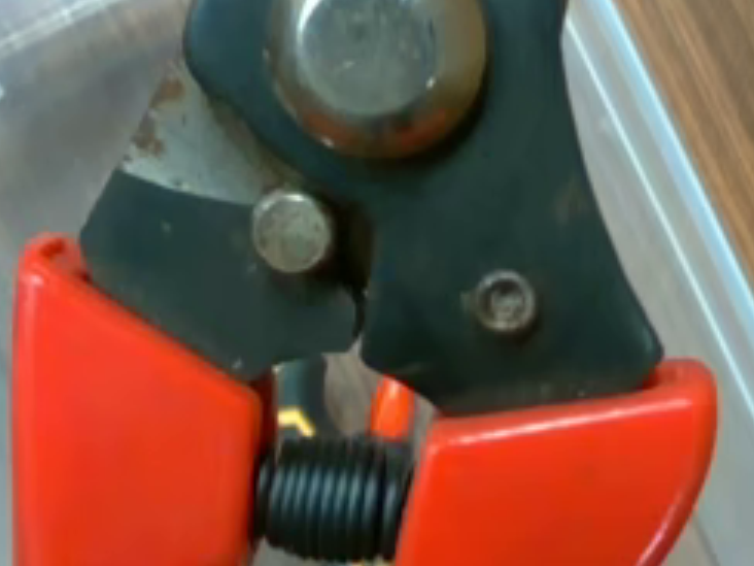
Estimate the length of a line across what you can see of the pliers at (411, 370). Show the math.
Physical span ~ 4.6 cm
Edges: (14, 392), (662, 357)
Span in pixels = sqrt((662 - 14)**2 + (392 - 357)**2) = 649 px
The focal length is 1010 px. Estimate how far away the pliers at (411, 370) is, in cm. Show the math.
Depth = focal length * physical span / span in pixels = 1010 * 4.6 / 649 = 7.2 cm
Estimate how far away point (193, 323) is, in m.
0.071
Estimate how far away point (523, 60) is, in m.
0.065
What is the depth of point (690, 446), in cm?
7.2
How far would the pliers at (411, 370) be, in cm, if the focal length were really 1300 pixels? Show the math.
Depth = focal length * physical span / span in pixels = 1300 * 4.6 / 649 = 9.2 cm
